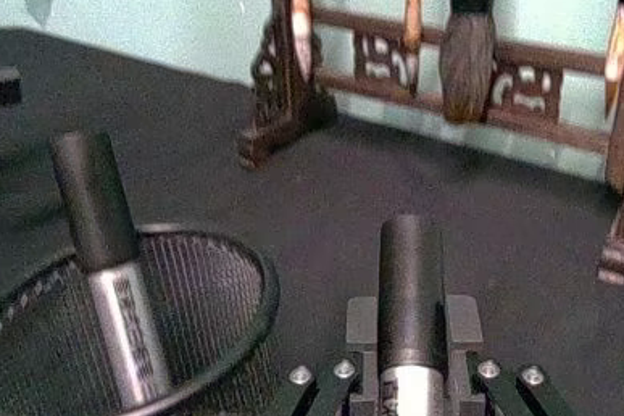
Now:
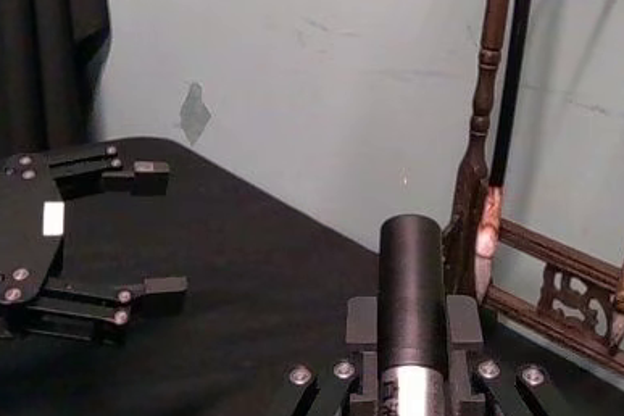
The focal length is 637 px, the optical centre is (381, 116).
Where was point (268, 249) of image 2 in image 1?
[127, 93]
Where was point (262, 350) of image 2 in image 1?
[127, 161]
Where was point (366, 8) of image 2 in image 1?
out of view
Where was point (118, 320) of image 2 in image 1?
out of view
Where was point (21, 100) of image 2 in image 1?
out of view
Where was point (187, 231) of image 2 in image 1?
[47, 92]
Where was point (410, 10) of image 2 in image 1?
out of view
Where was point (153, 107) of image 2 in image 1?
out of view
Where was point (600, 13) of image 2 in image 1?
out of view
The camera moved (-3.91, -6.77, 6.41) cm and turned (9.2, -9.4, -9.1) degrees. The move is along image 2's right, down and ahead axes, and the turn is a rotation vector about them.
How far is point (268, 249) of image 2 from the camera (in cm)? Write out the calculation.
In image 1: (127, 93)
Lens distortion: small
Without the rotation = (127, 93) rotated by (-9.2, 9.4, 9.1) degrees = (239, 164)
Parallax in y = 164 - 249 = -85 px
Pixels from centre = 164 - 116 = 48 px
Depth = (focal length × move down - pixels from centre × move ahead) / parallax = (637 × (-6.77) - 48 × 6.41) / (-85) = (-4312.49 - 307.68) / (-85) = -4620.17 / (-85) = 54.4 cm
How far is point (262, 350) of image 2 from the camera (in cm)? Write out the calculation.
In image 1: (127, 161)
Lens distortion: small
Without the rotation = (127, 161) rotated by (-9.2, 9.4, 9.1) degrees = (226, 229)
Parallax in y = 229 - 350 = -121 px
Pixels from centre = 229 - 116 = 113 px
Depth = (focal length × move down - pixels from centre × move ahead) / parallax = (637 × (-6.77) - 113 × 6.41) / (-121) = (-4312.49 - 724.33) / (-121) = -5036.82 / (-121) = 41.6 cm
